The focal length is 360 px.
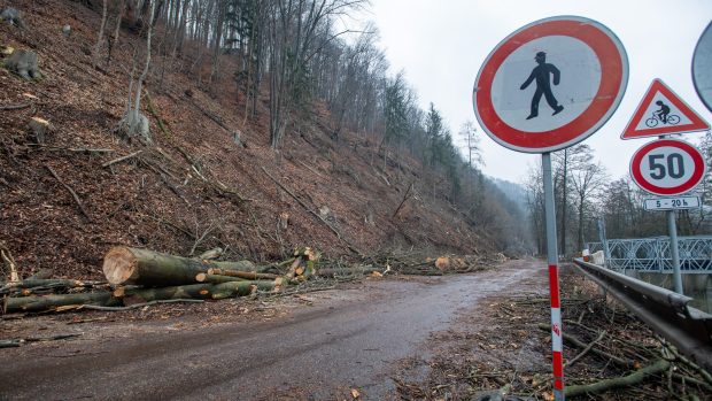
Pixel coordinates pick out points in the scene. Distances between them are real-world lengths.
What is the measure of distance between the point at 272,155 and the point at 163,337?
16921mm

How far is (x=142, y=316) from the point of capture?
581 cm

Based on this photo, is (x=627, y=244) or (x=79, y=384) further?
(x=627, y=244)

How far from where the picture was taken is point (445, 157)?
175 ft

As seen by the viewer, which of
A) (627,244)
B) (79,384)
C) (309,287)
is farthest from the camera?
(627,244)

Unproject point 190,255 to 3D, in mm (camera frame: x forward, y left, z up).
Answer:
(9234, 4291, -1425)

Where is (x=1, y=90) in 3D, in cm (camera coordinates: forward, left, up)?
(970, 962, 299)

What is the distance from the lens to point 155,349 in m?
4.04

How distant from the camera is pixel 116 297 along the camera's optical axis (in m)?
6.33

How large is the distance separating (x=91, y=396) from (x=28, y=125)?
9.47 m

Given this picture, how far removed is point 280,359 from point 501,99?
330 cm

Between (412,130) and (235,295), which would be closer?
(235,295)

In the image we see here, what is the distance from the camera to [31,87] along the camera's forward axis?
10.6 metres

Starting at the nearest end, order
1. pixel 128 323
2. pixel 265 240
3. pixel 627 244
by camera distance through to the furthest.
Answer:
pixel 128 323
pixel 265 240
pixel 627 244

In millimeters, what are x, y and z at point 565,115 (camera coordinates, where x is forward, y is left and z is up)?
(2334, -1370, 555)

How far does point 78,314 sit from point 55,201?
12.4ft

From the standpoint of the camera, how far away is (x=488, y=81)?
105 inches

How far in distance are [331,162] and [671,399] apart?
87.7 ft

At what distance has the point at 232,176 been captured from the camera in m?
15.0

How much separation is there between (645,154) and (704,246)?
2780 cm

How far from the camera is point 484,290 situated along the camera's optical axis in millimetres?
10273

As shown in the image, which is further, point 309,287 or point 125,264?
point 309,287

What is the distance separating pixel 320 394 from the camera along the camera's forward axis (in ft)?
9.87
